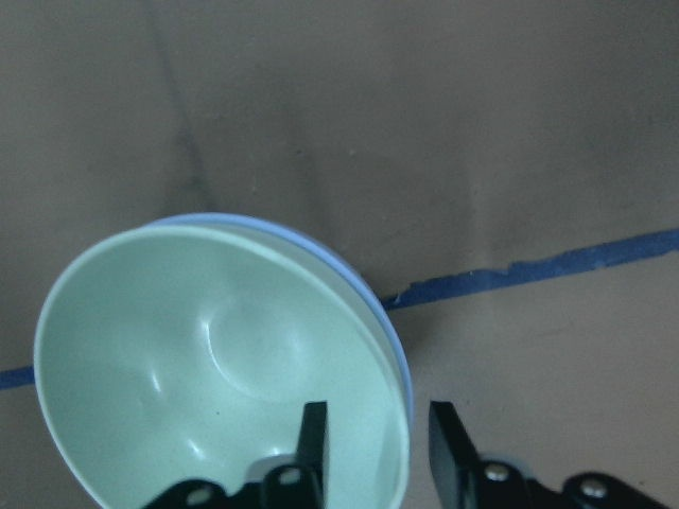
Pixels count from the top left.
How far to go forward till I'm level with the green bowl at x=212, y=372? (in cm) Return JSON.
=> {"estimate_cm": 6.4}
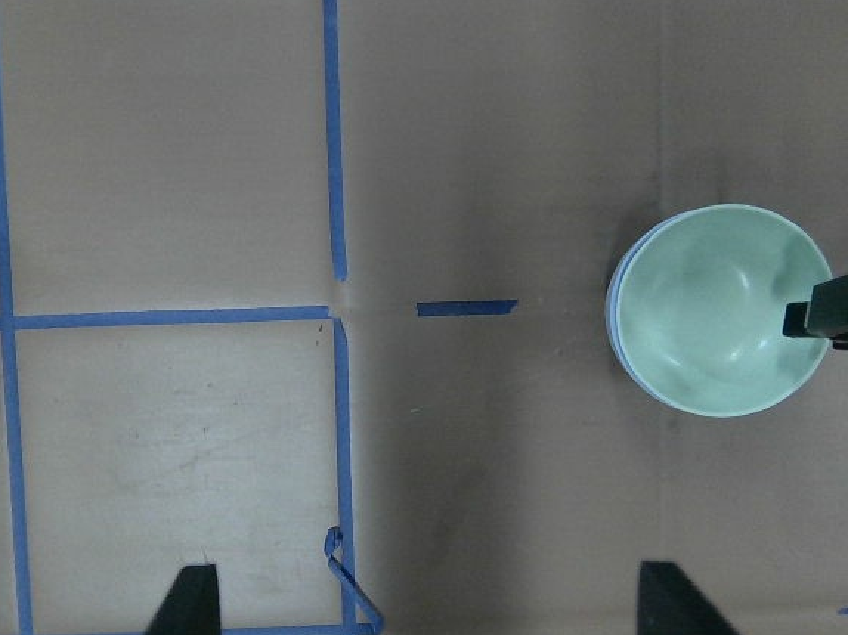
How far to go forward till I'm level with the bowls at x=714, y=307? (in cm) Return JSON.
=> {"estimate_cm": 32.8}
